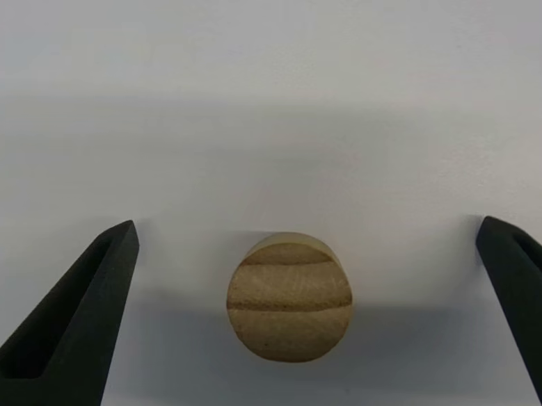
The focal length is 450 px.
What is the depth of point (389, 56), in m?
0.12
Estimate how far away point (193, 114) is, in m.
0.13
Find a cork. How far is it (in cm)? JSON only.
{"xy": [289, 297], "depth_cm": 11.2}
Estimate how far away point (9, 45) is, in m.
0.13
